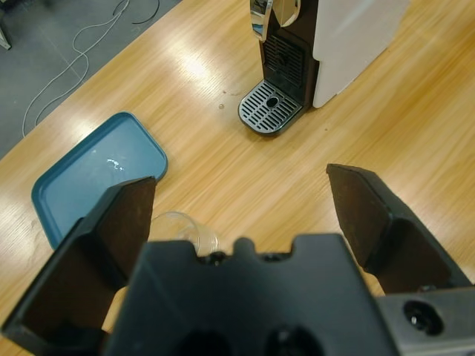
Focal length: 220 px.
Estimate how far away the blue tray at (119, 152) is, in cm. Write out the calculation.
True size ≈ 24.5 cm
Edges: (37, 212), (152, 137)
Apparent size = √((152 - 37)² + (212 - 137)²) = 137 px
Depth = focal length × true size / apparent size = 220 × 24.5 / 137 = 39.3 cm
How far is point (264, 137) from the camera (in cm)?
35.5
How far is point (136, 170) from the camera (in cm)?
38.0
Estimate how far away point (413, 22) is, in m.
0.36
